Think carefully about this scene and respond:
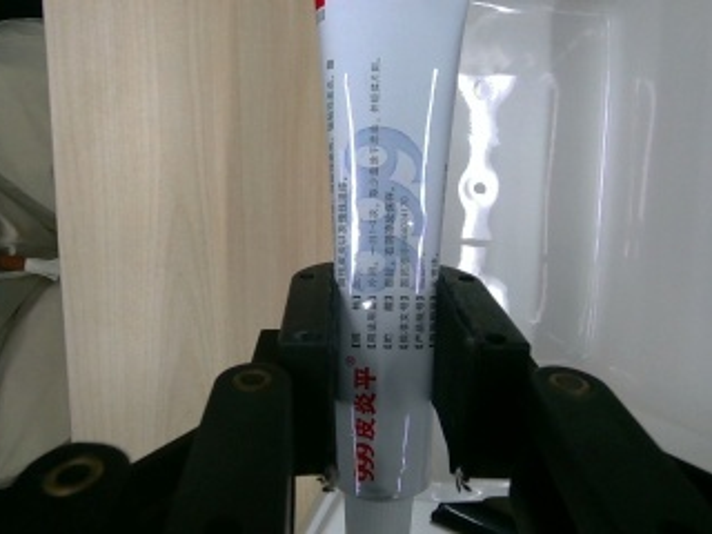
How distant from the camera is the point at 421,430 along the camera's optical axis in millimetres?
97

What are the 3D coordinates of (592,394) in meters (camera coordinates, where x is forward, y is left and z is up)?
(0.069, -0.033, -0.018)

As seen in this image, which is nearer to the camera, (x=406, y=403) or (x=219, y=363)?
(x=406, y=403)

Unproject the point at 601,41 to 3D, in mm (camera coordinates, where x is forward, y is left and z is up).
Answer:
(294, -146, 135)

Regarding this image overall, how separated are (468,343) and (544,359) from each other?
25.2 cm

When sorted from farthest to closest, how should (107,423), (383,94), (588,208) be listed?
1. (588,208)
2. (107,423)
3. (383,94)

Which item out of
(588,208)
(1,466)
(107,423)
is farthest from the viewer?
(1,466)

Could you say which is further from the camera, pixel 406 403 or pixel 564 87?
pixel 564 87

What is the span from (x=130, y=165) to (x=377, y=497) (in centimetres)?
23.9

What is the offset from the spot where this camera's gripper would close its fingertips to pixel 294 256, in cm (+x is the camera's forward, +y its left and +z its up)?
(16.9, 3.9, 1.4)

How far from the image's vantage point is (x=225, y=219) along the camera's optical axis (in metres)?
0.276

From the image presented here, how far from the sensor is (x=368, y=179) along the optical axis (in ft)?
0.288

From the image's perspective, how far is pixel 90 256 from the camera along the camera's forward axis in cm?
26.9

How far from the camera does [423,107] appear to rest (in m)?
0.086

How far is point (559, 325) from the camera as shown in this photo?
12.01 inches

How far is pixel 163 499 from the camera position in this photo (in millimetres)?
62

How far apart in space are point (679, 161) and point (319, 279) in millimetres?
299

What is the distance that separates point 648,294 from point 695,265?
0.035 metres

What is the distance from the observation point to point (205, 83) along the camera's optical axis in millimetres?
269

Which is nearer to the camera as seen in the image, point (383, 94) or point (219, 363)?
point (383, 94)

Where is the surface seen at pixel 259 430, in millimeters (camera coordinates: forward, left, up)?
(60, 12, -21)

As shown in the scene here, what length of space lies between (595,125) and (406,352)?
26.4cm

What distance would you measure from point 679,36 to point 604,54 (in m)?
0.049

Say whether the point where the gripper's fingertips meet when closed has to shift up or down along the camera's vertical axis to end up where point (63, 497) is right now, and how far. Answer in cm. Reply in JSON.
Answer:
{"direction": "down", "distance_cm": 1.7}

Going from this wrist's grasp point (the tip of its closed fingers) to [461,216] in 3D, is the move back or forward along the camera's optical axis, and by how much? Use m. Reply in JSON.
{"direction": "forward", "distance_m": 0.179}

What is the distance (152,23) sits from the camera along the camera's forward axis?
0.263 meters

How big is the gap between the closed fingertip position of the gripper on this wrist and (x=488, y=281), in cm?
20.0
